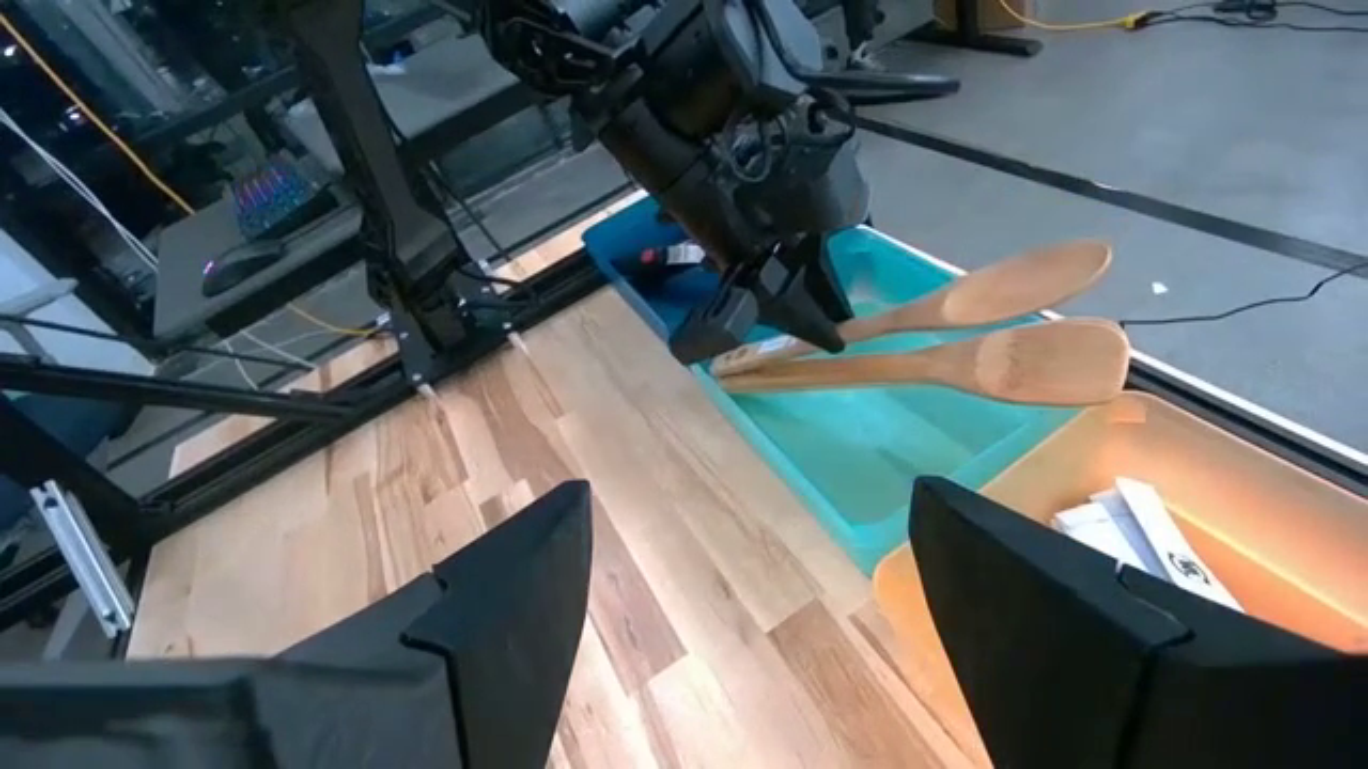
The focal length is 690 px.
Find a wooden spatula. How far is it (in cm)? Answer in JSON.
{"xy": [939, 366], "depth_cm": 42.6}
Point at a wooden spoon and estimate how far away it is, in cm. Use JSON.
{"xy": [1005, 287], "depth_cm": 37.6}
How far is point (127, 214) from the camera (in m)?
2.910
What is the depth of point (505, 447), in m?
0.620
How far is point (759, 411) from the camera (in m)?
0.548
